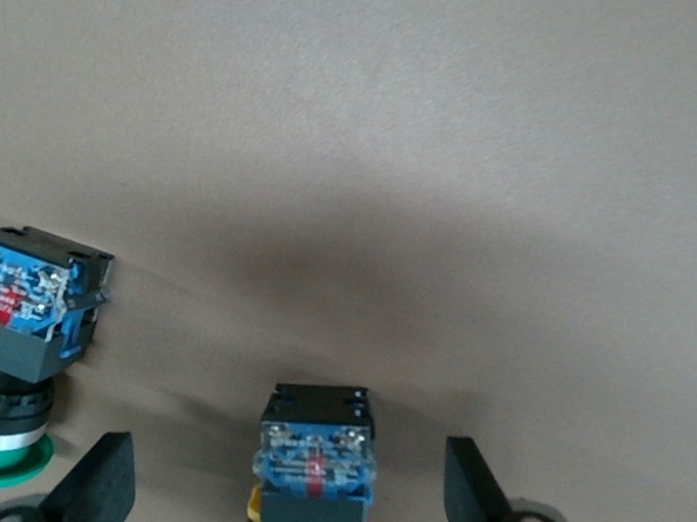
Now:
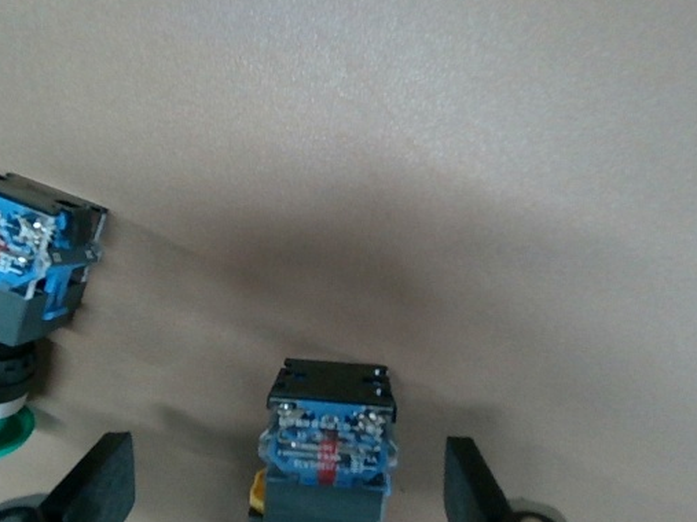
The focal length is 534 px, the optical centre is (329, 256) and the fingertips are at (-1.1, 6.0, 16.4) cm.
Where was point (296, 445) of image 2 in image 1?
[286, 462]
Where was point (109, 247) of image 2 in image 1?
[116, 289]
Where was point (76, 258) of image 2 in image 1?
[87, 302]
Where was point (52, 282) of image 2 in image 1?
[68, 324]
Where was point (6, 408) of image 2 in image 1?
[28, 437]
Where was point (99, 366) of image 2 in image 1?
[110, 394]
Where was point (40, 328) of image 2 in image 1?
[57, 365]
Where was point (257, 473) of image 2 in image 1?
[254, 487]
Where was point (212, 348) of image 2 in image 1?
[212, 373]
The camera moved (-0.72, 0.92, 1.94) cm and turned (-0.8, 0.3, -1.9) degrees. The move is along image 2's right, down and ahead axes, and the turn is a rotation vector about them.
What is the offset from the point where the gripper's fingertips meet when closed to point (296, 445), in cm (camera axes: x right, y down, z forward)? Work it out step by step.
In image 1: (286, 462)
Lens distortion: small
Corrected for the turn = (286, 462) rotated by (0.8, -0.3, 1.9) degrees = (277, 452)
Shift in x = 277 - 296 = -19 px
Pixels from centre = 277 - 329 = -52 px
Depth = (focal length × move right - pixels from centre × move ahead) / shift = (534 × (-0.72) - (-52) × 1.94) / (-19) = (-384.48 - (-100.88)) / (-19) = -283.6 / (-19) = 14.9 cm
Right of the camera = (x - centre x) × depth / focal length = (296 - 329) × 14.9 / 534 = -0.9 cm
Down from the camera = (y - centre y) × depth / focal length = (445 - 256) × 14.9 / 534 = 5.3 cm
From the fingertips = (right, down, depth) - fingertips = (-0.9, 5.3, 14.9) - (-1.1, 6.0, 16.4) = (0.2, -0.7, -1.5) cm
Between the fingers? yes
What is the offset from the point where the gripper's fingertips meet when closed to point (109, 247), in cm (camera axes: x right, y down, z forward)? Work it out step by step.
In image 1: (116, 289)
Lens distortion: small
Corrected for the turn = (116, 289) rotated by (0.8, -0.3, 1.9) degrees = (112, 274)
Shift in y = 274 - 247 = 27 px
Pixels from centre = 274 - 256 = 18 px
Depth = (focal length × move down - pixels from centre × move ahead) / shift = (534 × 0.92 - 18 × 1.94) / 27 = (491.28 - 34.92) / 27 = 456.36 / 27 = 16.9 cm
Right of the camera = (x - centre x) × depth / focal length = (109 - 329) × 16.9 / 534 = -7.0 cm
Down from the camera = (y - centre y) × depth / focal length = (247 - 256) × 16.9 / 534 = -0.3 cm
From the fingertips = (right, down, depth) - fingertips = (-7.0, -0.3, 16.9) - (-1.1, 6.0, 16.4) = (-5.9, -6.3, 0.5) cm
Between the fingers? no
